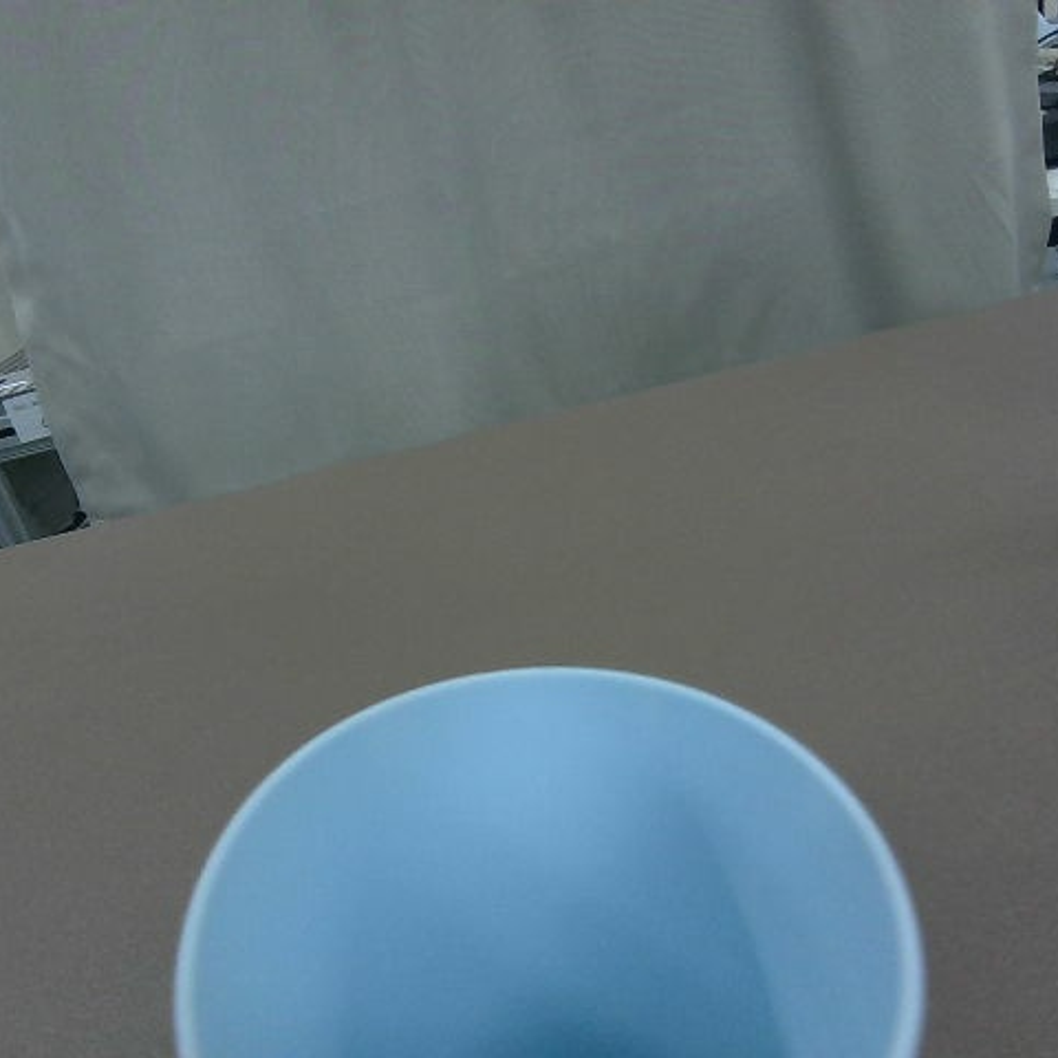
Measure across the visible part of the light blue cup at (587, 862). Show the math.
True span ≈ 8.1 cm
Opposite edges: (208, 862), (893, 862)
Span in pixels = 893 - 208 = 685 px
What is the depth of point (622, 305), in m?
1.07
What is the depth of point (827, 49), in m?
0.96
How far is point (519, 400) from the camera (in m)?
1.10
